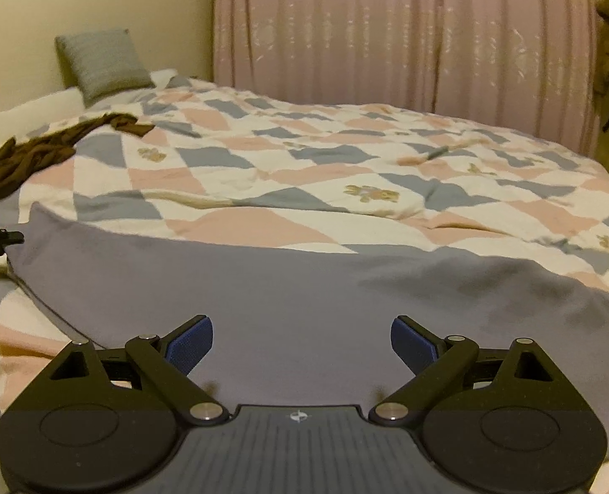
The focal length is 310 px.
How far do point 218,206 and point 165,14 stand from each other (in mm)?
1762

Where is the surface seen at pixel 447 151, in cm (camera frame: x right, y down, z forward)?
(37.7, -25.4, 74.6)

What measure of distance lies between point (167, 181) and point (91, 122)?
0.409 metres

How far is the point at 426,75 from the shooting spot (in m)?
1.549

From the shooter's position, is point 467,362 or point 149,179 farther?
point 149,179

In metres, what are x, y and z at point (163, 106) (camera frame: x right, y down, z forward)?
(-0.510, -0.513, 0.985)

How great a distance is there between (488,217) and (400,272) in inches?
11.00

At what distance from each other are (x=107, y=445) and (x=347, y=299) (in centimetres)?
21.5

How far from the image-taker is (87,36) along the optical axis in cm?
92.7

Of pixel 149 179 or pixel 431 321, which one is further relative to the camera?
pixel 149 179

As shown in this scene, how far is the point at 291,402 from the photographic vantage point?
0.558 ft

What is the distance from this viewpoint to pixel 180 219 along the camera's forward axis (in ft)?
1.354

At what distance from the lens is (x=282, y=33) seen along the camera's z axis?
1.681 m

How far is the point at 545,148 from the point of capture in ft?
2.933

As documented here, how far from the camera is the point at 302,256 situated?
0.951 ft

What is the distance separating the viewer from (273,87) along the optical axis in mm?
1895

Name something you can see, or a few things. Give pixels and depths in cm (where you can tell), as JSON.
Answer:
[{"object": "grey garment", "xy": [286, 296], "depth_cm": 25.4}, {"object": "patchwork quilt", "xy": [303, 166]}, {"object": "grey cushion", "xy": [102, 64], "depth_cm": 98.1}, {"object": "brown garment", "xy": [31, 154]}]
